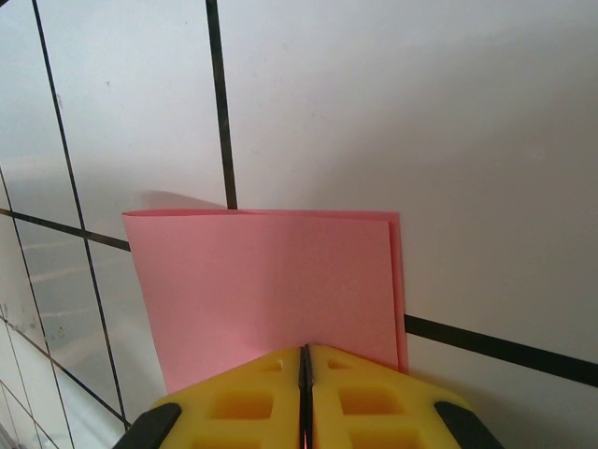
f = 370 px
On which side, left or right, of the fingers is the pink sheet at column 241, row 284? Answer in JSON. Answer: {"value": "left"}
